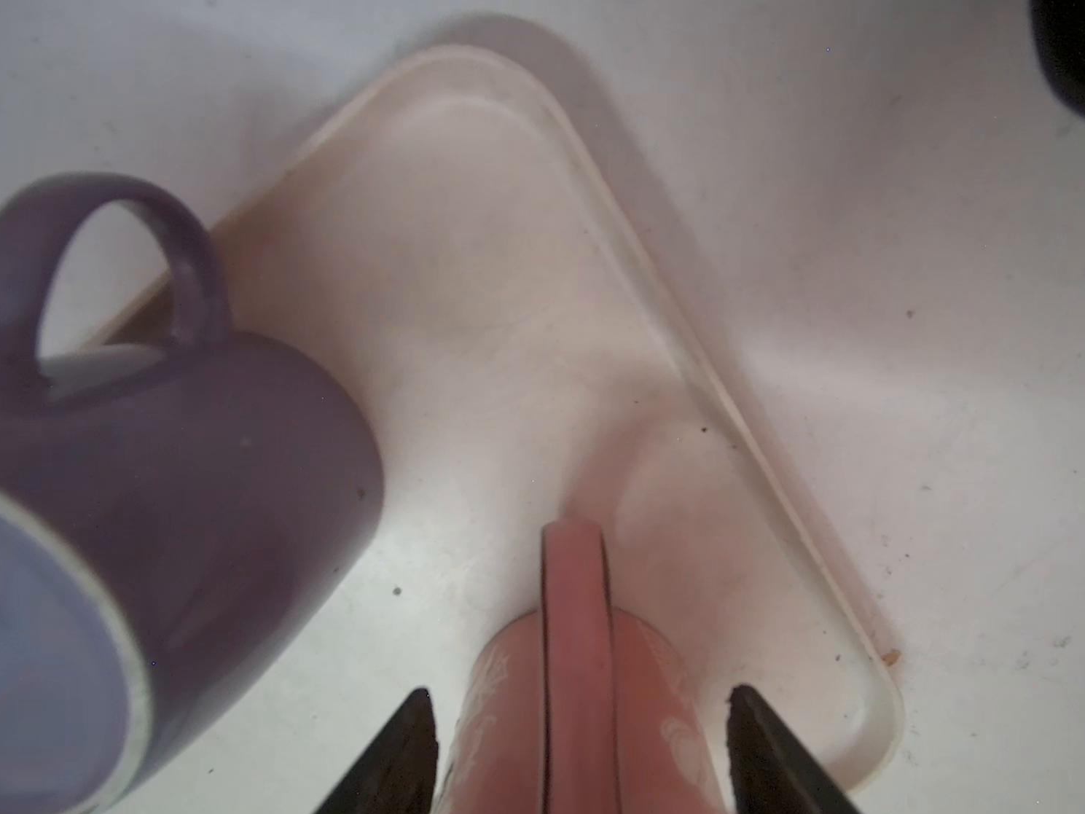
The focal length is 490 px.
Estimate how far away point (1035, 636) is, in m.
0.18
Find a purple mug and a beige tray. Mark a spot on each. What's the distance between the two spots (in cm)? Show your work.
Purple mug: pixel (142, 496), depth ≈ 8.6 cm
Beige tray: pixel (438, 253), depth ≈ 14.5 cm
Gap across the image ≈ 7.0 cm
Depth gap = 14.5 - 8.6 = 5.9 cm
Straight-line distance = √(gap across the image² + depth gap²) = √(7.0² + 5.9²) = 9.2 cm
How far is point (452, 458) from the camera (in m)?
0.16
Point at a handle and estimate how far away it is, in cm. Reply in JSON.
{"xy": [1, 344], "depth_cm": 8.5}
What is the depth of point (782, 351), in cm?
15.5
